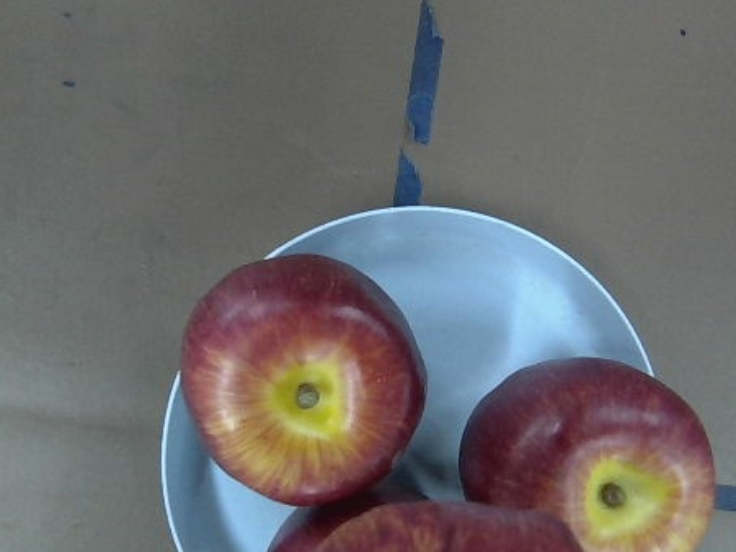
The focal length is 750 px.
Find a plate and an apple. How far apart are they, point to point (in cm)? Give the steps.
Plate: pixel (492, 298), depth ≈ 28.4 cm
Apple: pixel (583, 438), depth ≈ 22.6 cm
Offset in the image plane ≈ 5.0 cm
Depth offset = 28.4 - 22.6 = 5.8 cm
Total distance = sqrt(offset in the image plane^2 + depth offset^2) = sqrt(5.0^2 + 5.8^2) = 7.7 cm
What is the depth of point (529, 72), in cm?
28.0
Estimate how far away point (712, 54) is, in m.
0.284
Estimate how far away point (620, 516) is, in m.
0.230
